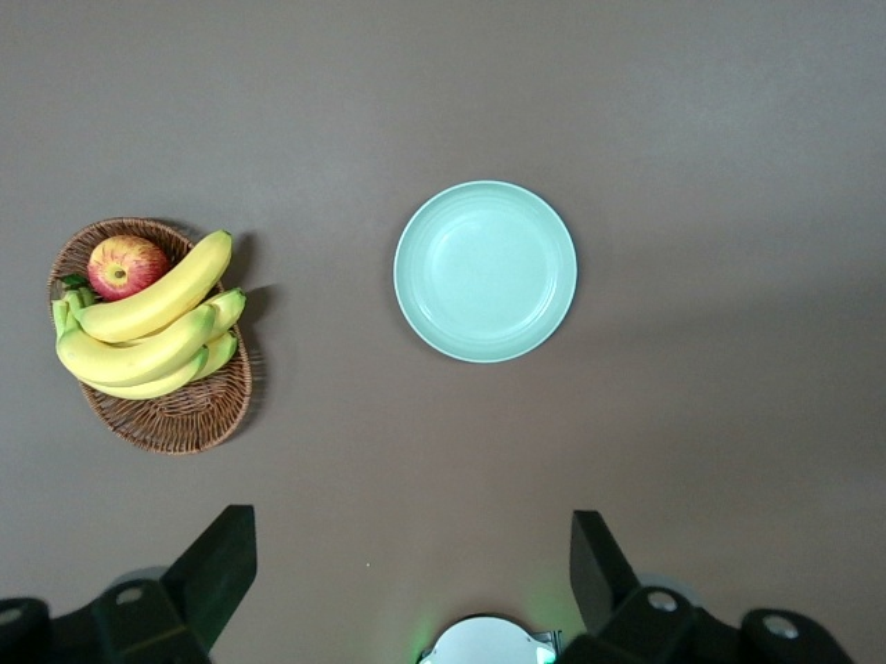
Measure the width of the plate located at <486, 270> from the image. It measures about 20.1 centimeters.
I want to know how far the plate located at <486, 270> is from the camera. Looks like 60.7 centimeters.
